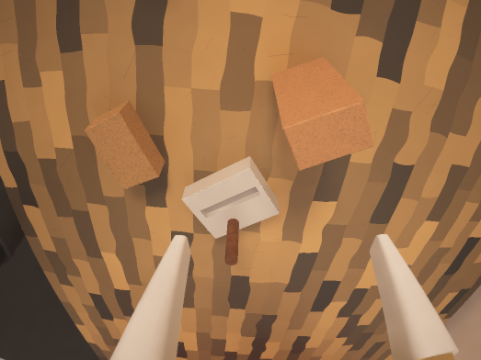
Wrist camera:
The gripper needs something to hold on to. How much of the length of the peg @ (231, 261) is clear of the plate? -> 0.052m.
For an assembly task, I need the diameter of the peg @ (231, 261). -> 0.012m.
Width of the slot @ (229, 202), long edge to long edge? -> 0.011m.
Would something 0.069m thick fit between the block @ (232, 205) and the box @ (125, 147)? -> No.
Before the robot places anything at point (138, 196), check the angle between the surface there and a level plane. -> 0 deg.
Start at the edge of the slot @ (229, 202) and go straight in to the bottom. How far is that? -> 0.006m.
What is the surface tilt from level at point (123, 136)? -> 0 deg.
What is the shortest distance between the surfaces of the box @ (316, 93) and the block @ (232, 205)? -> 0.060m.
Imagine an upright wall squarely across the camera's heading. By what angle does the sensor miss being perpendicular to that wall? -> 35 deg.
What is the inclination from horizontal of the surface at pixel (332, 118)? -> 1 deg.
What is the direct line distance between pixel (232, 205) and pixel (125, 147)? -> 0.117m.
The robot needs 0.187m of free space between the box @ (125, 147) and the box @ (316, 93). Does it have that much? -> No.
